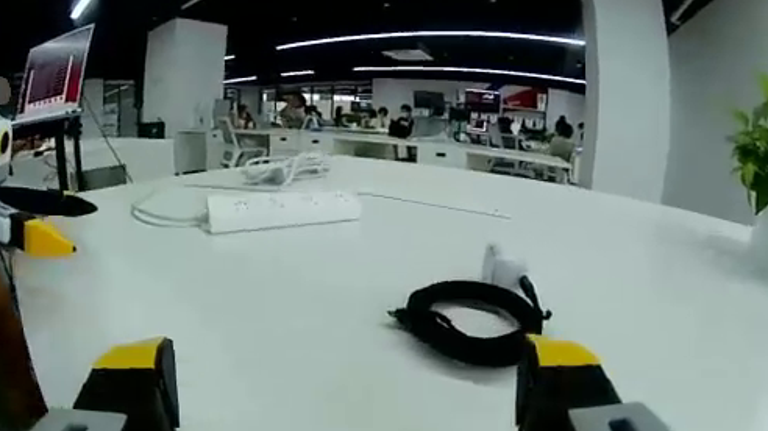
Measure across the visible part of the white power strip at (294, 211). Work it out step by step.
Real size ~ 20.8 cm
Edge pixels: (208, 215), (360, 208)
Size in the image = sqrt((360 - 208)**2 + (215 - 208)**2) = 152 px
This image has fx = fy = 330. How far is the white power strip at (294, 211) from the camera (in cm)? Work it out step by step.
Depth = focal length * real size / size in the image = 330 * 20.8 / 152 = 45.2 cm
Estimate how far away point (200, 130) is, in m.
3.98
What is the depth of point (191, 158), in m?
4.20
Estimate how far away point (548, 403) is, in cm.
6.7
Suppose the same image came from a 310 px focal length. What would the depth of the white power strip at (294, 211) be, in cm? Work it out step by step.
Depth = focal length * real size / size in the image = 310 * 20.8 / 152 = 42.4 cm
